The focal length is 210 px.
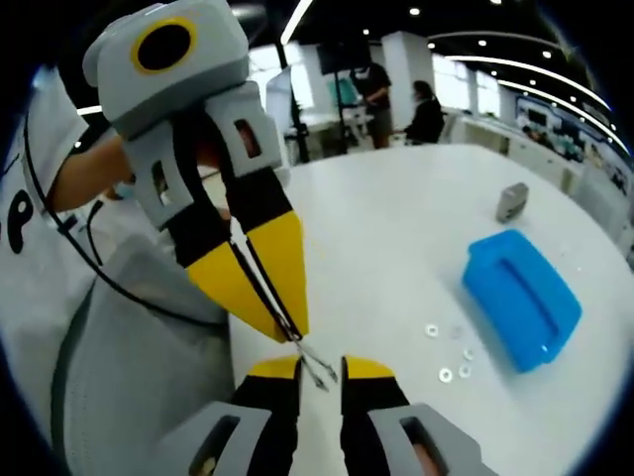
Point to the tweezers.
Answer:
(319, 382)

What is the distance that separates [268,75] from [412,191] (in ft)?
11.665

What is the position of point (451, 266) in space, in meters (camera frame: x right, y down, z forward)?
(0.183, 0.020, 0.251)

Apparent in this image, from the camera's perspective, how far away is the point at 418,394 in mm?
146

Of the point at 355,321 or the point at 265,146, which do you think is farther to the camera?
the point at 355,321

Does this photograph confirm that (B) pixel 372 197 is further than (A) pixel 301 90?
No

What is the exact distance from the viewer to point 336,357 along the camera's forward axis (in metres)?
0.191

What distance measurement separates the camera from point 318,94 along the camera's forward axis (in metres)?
3.122

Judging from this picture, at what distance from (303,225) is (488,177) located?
58.3 cm

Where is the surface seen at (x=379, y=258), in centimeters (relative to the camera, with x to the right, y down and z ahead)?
(8.4, 0.9, 28.6)

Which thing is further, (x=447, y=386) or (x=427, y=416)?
(x=447, y=386)

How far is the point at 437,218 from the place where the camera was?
335 mm

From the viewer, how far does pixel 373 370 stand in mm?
81

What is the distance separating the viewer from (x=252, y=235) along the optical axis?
0.245 ft

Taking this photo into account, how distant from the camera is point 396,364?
17.4 centimetres

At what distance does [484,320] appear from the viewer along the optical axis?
18.0 centimetres

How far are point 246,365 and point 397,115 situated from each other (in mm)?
4064
